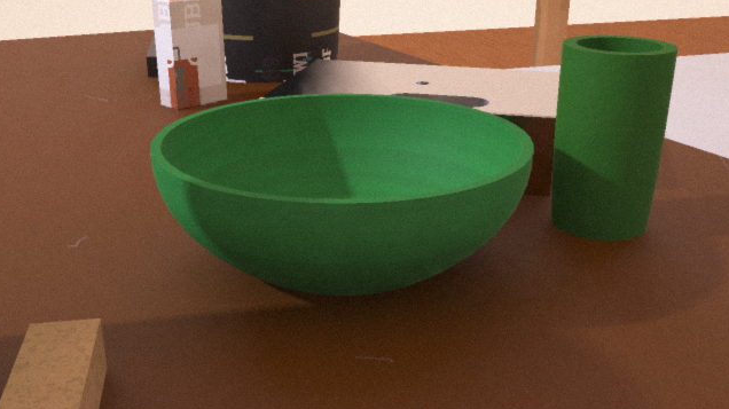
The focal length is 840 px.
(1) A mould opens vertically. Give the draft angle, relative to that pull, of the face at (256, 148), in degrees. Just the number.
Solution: 25
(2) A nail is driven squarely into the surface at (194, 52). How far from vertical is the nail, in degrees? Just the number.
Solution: 90
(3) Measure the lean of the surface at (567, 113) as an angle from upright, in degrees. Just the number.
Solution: 1
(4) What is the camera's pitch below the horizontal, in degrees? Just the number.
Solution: 21
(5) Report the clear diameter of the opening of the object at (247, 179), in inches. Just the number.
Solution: 4.2
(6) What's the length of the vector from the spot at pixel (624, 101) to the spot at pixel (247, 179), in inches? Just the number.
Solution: 4.9
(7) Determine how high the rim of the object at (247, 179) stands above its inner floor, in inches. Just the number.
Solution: 1.3
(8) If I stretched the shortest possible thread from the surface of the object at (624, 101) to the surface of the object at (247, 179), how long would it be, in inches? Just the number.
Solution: 0.7
